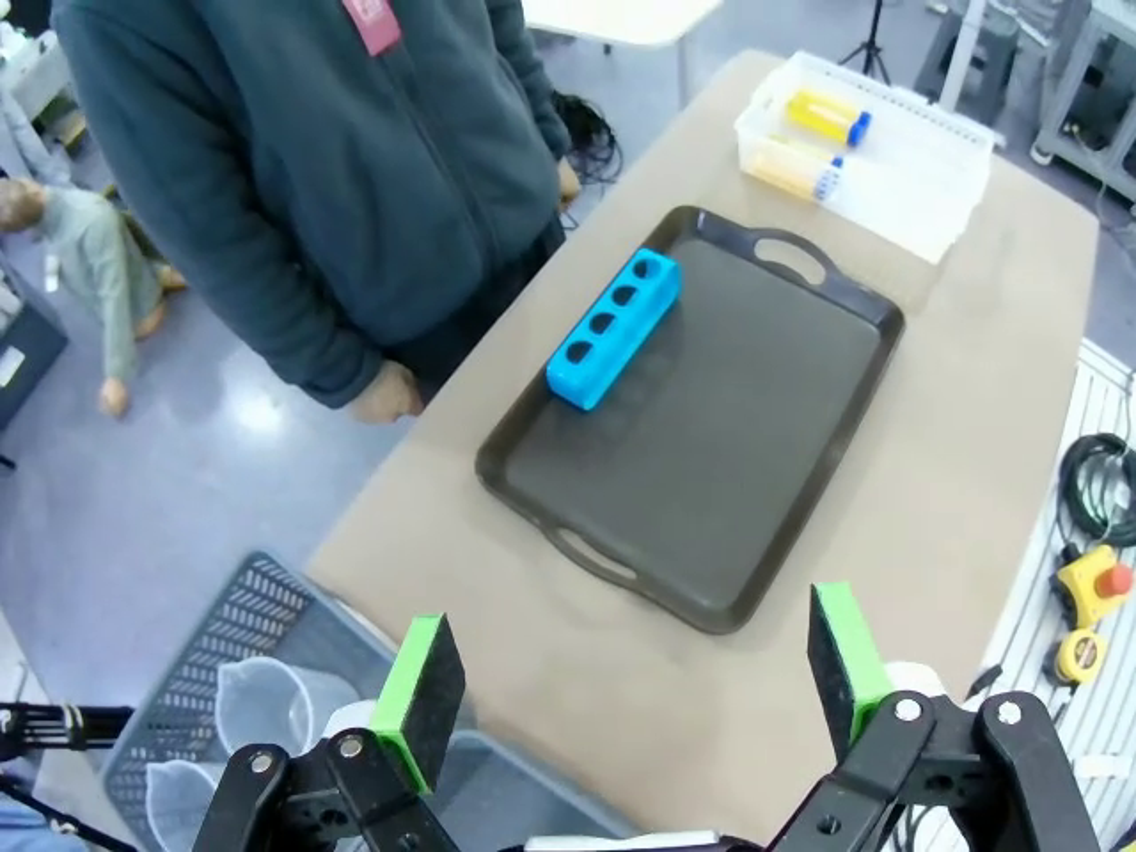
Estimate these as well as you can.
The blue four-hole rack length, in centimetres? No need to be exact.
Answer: 18
